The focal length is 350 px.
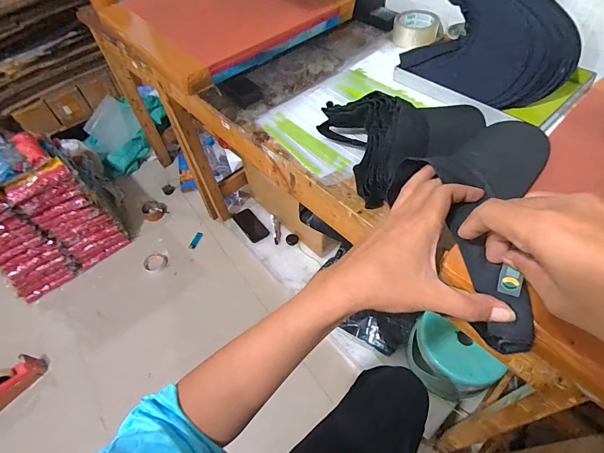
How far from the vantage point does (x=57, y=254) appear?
124.6cm

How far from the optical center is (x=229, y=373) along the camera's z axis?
1.150 feet

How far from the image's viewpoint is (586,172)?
0.365 metres

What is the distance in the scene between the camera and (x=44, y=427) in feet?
3.645

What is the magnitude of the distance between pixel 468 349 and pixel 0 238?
1.401 metres

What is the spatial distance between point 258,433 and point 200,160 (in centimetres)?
87.2

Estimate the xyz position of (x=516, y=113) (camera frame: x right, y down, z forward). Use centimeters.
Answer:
(40.8, -21.4, 66.1)

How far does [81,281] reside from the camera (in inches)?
52.71

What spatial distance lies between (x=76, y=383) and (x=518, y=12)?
1.523m

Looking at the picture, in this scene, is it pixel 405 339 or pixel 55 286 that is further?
pixel 55 286

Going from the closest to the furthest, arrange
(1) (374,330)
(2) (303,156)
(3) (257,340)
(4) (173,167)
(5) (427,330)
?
(3) (257,340) → (2) (303,156) → (5) (427,330) → (1) (374,330) → (4) (173,167)

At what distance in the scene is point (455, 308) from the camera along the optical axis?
0.955 ft

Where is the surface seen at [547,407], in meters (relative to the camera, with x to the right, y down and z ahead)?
(0.338, 0.249, 0.479)

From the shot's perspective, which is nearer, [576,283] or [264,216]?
[576,283]

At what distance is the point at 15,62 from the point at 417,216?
171.6 cm

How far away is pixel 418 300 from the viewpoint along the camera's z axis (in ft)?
0.997

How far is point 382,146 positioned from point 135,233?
4.092 feet

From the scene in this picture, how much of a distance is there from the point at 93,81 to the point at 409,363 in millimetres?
1807

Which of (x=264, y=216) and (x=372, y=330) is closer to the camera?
(x=372, y=330)

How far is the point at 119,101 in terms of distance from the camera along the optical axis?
174.4 cm

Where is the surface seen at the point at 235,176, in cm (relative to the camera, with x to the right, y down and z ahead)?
(-26.6, -19.9, 140.0)

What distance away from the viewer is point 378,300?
12.30 inches

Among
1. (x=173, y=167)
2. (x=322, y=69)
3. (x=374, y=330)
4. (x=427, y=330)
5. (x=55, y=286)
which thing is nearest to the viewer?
(x=322, y=69)
